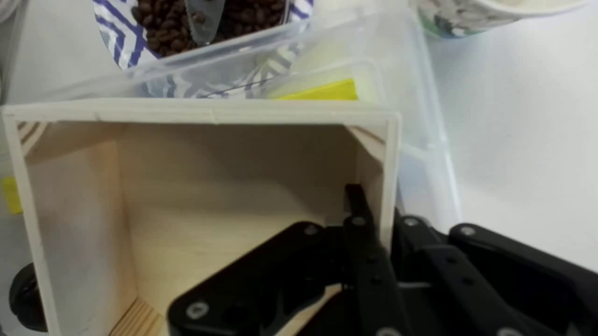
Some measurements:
The photo places pixel (557, 272) at a depth of 9.8 centimetres.
Comparing pixel (504, 193) and pixel (97, 322), the smaller distance from the camera belongs to pixel (97, 322).
Looking at pixel (56, 290) and pixel (92, 280), the camera sits closer to pixel (56, 290).
Measured from the camera, pixel (124, 230) is 17.7 centimetres away.
The real-world distance between pixel (179, 96) and pixel (56, 290) is approximately 14.0 centimetres.
Seen from the camera, pixel (179, 96) lies at a depth of 23.4 centimetres.
The actual distance between pixel (124, 230) and pixel (504, 193) is close to 25.4 centimetres.
